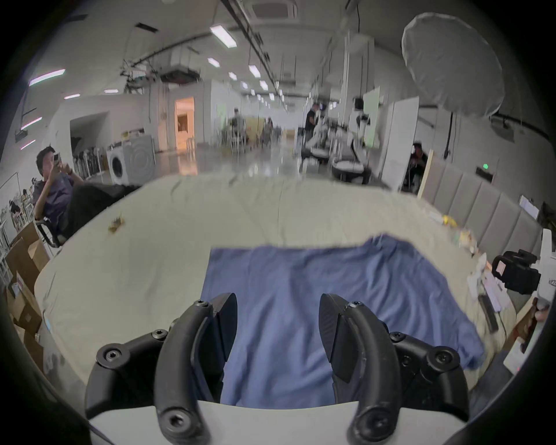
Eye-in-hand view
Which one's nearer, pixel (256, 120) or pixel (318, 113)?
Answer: pixel (318, 113)
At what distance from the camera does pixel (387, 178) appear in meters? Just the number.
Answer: 2.82
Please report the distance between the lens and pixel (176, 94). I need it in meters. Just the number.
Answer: 4.75
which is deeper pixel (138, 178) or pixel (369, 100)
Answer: pixel (369, 100)
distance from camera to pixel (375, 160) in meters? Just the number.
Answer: 3.38
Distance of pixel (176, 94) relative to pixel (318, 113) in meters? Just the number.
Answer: 6.26
